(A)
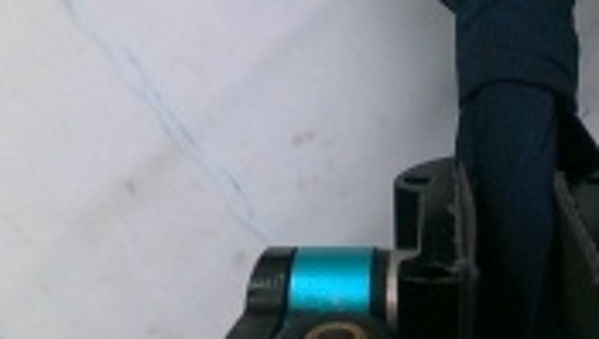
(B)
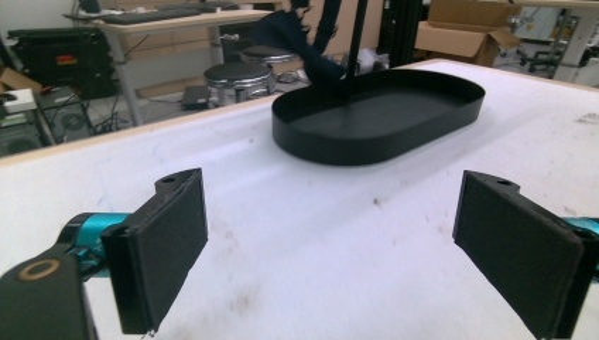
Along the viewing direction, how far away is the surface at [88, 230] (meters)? About 0.072 metres from the camera.
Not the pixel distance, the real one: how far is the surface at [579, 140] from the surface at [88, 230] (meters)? Roughly 0.446 metres in a straight line.
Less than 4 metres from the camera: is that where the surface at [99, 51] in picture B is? yes
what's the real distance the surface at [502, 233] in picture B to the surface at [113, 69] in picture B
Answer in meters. Straight line: 2.808 metres.
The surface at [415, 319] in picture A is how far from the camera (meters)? Approximately 0.073 metres.
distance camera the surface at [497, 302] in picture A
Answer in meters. The camera is 0.083 metres from the surface at [497, 302] in picture A.
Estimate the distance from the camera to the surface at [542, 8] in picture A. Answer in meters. The camera is 0.090 metres from the surface at [542, 8] in picture A.
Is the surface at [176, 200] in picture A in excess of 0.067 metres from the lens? yes
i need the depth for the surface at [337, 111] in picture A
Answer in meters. The camera is 0.151 metres from the surface at [337, 111] in picture A.
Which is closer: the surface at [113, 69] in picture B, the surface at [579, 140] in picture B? The surface at [579, 140] in picture B sits closer.
